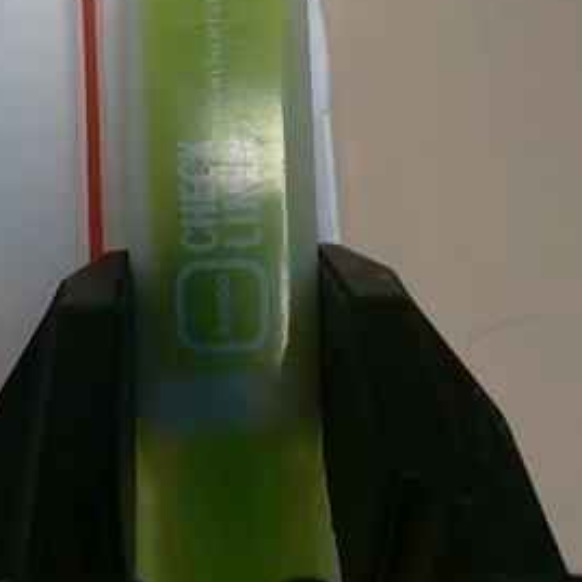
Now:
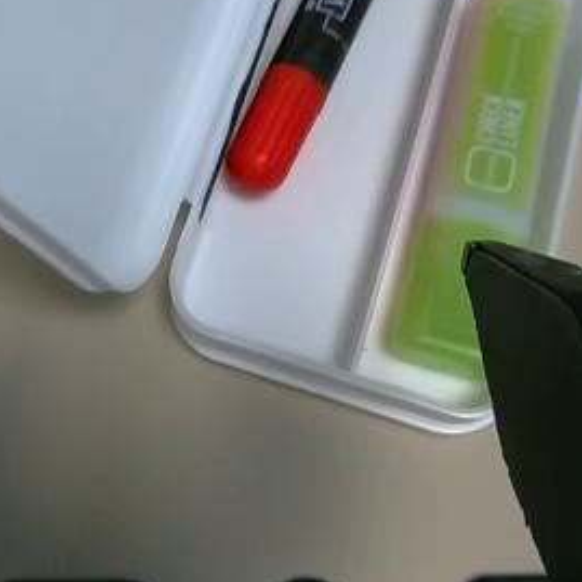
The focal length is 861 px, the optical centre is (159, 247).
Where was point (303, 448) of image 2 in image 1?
out of view
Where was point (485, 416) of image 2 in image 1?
out of view
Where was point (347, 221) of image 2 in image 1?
hidden
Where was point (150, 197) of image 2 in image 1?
out of view
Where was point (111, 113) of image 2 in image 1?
out of view
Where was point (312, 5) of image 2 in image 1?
out of view
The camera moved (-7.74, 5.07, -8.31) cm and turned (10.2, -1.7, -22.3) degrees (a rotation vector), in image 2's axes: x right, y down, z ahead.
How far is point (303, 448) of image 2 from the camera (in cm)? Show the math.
Match in image 1: out of view, so can't triangulate
Depth ≈ 20.1 cm
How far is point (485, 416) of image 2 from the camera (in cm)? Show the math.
Match in image 1: out of view, so can't triangulate
Depth ≈ 19.8 cm
